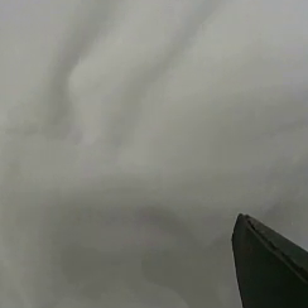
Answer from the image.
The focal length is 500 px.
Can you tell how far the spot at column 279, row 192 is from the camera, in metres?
0.222 metres.
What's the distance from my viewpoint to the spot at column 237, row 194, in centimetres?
22.4 centimetres.
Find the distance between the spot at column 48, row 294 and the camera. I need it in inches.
9.7 inches.
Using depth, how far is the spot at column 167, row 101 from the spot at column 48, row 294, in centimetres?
11.5 centimetres.
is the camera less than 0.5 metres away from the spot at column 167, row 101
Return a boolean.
True
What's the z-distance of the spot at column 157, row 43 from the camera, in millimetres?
211 millimetres.
